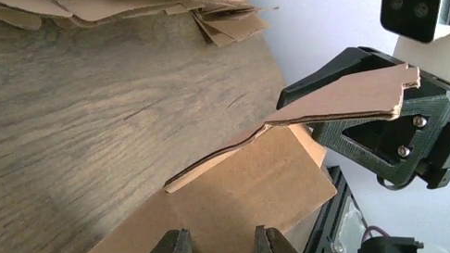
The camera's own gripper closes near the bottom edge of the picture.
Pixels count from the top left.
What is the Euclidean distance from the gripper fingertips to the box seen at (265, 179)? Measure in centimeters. Around 5.1cm, I'd say.
